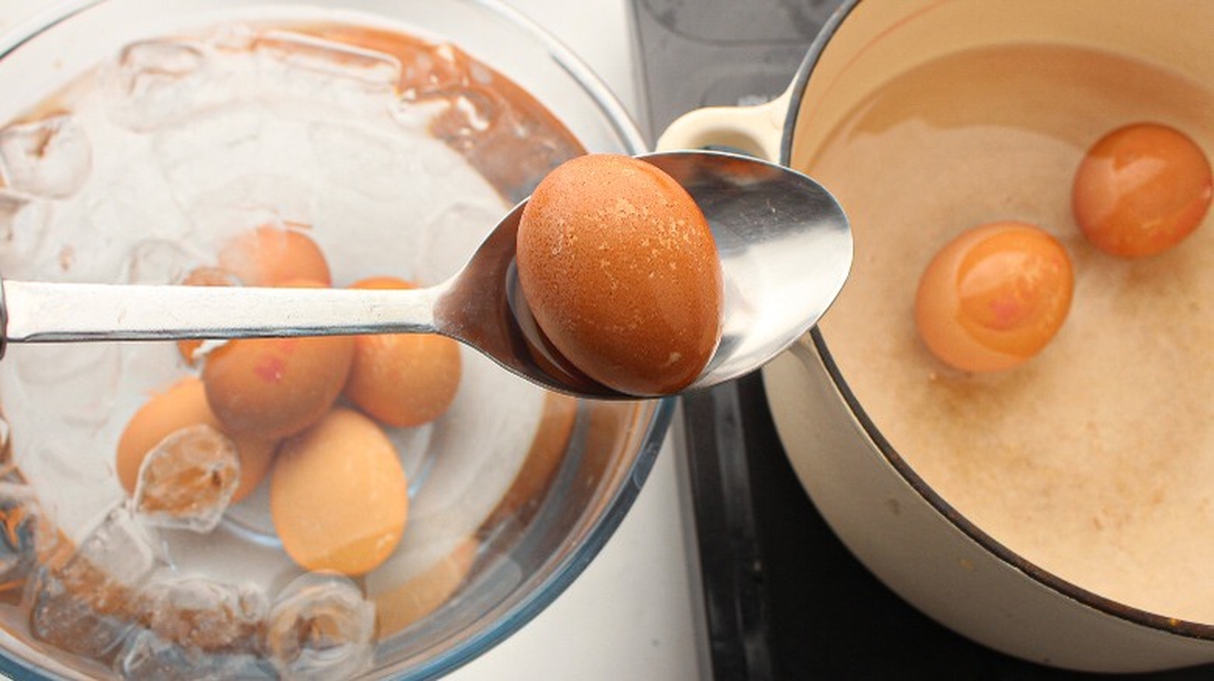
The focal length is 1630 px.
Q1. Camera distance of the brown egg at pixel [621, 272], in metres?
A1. Approximately 0.399 m.

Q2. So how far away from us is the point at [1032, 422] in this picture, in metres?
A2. 0.528 m, roughly.

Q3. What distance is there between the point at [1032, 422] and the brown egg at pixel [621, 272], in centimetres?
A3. 19.1 cm

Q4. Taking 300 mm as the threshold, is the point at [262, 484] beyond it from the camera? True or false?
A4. true

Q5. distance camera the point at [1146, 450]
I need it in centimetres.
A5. Its depth is about 52.8 cm.

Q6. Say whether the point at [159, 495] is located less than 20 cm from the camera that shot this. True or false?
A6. false

